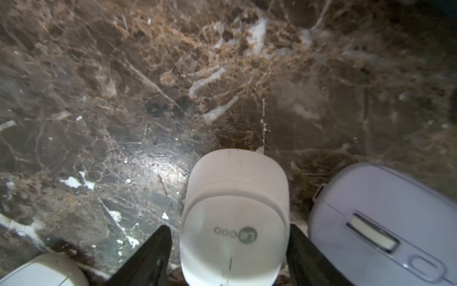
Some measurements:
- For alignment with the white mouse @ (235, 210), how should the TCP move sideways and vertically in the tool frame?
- Right: 0.3 cm, up: 2.9 cm
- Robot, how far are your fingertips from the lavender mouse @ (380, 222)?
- 7.4 cm
